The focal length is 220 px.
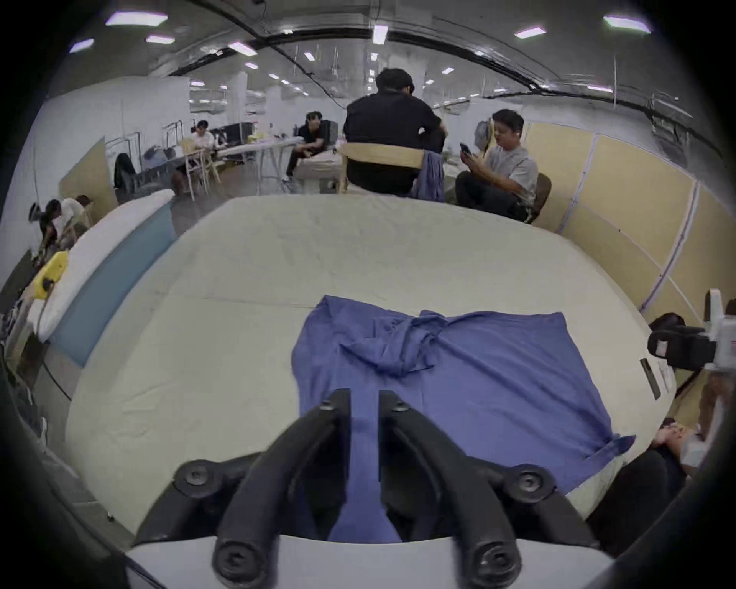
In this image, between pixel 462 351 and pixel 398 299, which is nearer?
pixel 462 351

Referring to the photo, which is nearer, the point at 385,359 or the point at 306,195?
the point at 385,359

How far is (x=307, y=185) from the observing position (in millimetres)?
1848

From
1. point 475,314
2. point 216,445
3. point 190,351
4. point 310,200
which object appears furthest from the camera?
point 310,200

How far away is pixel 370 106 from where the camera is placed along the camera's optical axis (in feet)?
2.640

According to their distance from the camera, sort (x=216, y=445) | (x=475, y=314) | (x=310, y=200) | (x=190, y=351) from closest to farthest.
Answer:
(x=216, y=445)
(x=190, y=351)
(x=475, y=314)
(x=310, y=200)

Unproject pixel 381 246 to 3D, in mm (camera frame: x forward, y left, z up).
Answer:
(560, -35, 128)

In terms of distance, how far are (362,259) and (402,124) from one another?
83.0cm

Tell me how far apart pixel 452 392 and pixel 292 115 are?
8.279m

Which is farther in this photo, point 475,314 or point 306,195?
point 306,195

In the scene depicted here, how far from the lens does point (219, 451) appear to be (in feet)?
0.609

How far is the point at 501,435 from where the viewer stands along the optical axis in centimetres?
22.6

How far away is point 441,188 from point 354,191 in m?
0.481

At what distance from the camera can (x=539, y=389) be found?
276 mm

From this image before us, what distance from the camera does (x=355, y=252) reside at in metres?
0.530

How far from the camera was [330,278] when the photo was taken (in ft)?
1.464

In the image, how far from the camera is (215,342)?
11.87 inches

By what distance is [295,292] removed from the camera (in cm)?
40.7

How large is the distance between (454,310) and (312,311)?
267 mm

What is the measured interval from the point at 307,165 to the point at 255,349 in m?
1.865

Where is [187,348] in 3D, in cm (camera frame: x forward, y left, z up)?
(28.3, 30.9, -9.0)

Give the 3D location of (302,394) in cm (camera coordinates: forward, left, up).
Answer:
(26.4, 8.7, -13.1)

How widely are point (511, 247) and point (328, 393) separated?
0.769m
